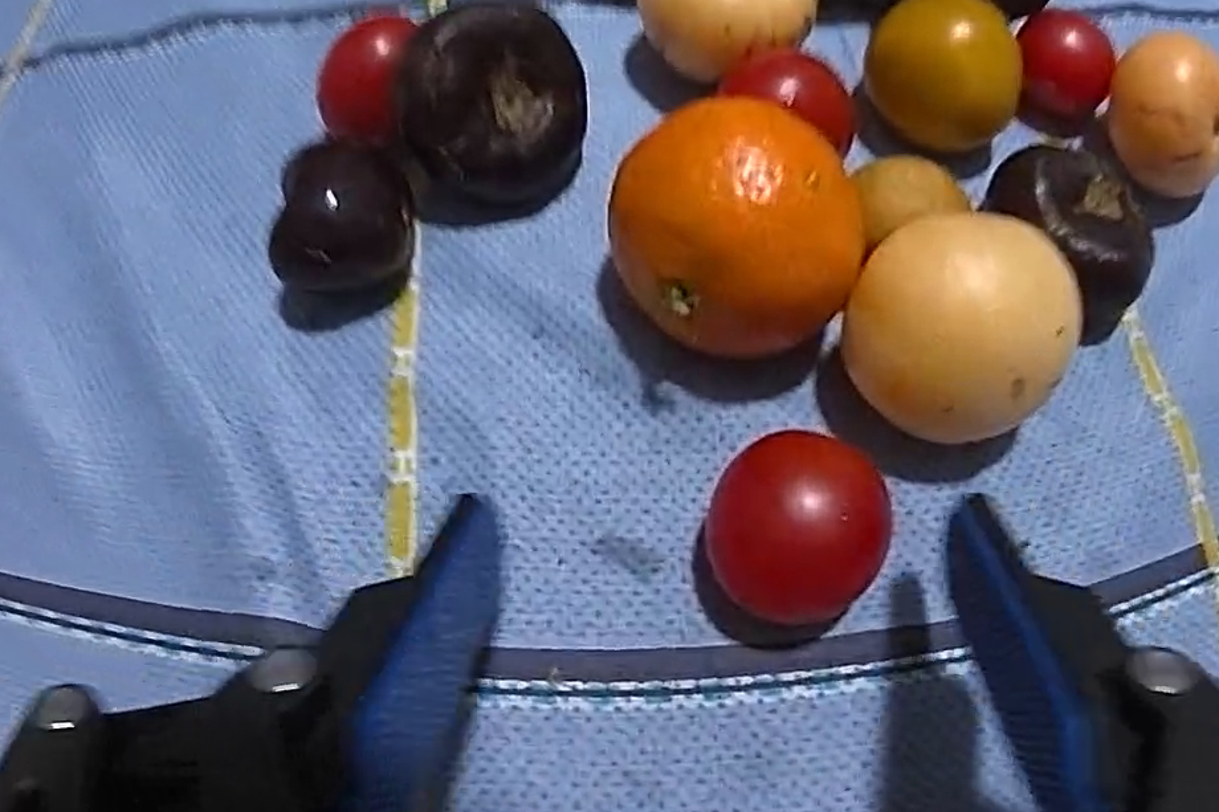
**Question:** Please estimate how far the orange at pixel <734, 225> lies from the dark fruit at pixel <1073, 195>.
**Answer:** 3.1 inches.

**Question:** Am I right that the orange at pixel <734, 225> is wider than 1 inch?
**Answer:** Yes.

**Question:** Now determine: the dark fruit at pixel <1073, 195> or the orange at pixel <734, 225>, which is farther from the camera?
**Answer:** The dark fruit.

